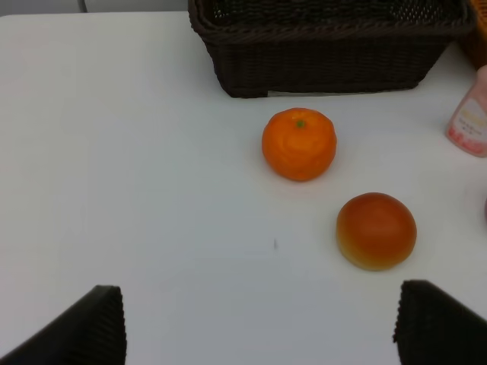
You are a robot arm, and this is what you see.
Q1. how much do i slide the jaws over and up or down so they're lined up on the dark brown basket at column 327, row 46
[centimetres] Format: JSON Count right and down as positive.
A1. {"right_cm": 7.5, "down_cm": -2.5}

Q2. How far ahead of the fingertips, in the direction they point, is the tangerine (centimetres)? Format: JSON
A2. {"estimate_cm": 29.1}

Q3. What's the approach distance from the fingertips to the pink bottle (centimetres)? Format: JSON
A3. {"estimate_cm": 32.1}

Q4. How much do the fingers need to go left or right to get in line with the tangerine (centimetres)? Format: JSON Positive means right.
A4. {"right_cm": 4.4}

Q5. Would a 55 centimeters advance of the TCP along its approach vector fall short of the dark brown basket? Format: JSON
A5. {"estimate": false}

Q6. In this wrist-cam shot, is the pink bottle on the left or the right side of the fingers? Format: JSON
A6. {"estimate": "right"}

